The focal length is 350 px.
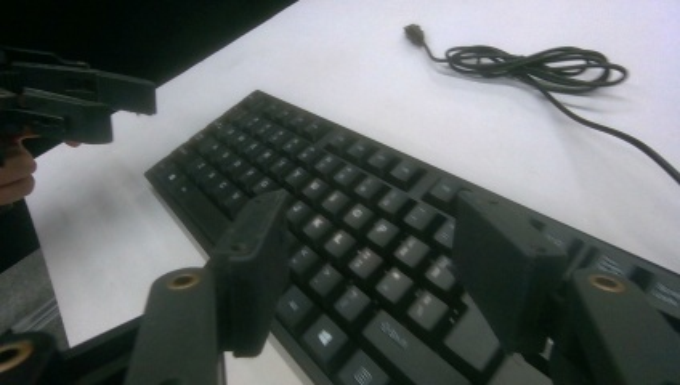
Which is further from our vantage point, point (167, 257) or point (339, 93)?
point (339, 93)

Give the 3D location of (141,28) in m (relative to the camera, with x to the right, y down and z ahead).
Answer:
(-0.266, -0.222, 0.467)

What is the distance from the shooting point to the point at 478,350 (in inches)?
5.34

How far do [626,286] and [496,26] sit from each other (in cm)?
34.0

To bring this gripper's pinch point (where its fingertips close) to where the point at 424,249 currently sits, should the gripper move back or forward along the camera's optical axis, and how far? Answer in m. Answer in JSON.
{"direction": "forward", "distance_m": 0.058}

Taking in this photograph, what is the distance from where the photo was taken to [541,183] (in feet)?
0.668

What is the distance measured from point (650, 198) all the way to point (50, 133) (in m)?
0.328

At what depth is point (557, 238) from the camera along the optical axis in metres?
0.156

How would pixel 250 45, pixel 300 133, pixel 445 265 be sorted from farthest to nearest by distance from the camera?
1. pixel 250 45
2. pixel 300 133
3. pixel 445 265

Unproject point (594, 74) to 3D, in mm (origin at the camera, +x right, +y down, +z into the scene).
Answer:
(182, -84, 247)

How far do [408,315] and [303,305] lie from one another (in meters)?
0.050

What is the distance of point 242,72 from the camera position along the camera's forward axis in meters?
0.414

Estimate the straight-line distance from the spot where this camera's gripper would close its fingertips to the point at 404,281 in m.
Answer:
0.065

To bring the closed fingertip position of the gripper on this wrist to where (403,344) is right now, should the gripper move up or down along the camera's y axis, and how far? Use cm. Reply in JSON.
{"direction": "down", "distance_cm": 5.7}

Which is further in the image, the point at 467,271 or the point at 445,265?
the point at 445,265

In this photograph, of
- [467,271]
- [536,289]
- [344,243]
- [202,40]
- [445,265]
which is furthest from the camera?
[202,40]

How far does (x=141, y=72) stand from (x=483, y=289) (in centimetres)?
55.3

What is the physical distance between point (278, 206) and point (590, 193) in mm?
184

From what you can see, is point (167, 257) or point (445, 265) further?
point (167, 257)

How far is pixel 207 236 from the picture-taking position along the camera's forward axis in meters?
0.224

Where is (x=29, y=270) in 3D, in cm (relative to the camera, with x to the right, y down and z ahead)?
(-111.5, 28.0, 124.6)

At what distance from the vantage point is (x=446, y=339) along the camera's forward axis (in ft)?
0.465

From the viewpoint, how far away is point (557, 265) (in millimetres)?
68

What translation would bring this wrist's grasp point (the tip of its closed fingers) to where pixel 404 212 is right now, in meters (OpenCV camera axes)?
(0.027, 0.004, 0.078)

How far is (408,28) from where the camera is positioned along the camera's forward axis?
1.186ft

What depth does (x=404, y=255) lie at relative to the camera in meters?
0.171

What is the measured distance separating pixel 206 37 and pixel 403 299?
513 millimetres
